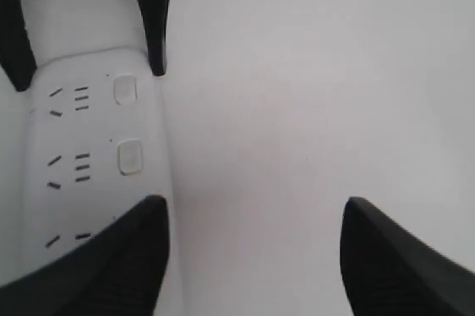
For alignment with the strip at (83, 156), the direction of travel is left.
Only counting the approach direction, the strip at (83, 156) is forward of the fingertip plane by 10.2 cm.
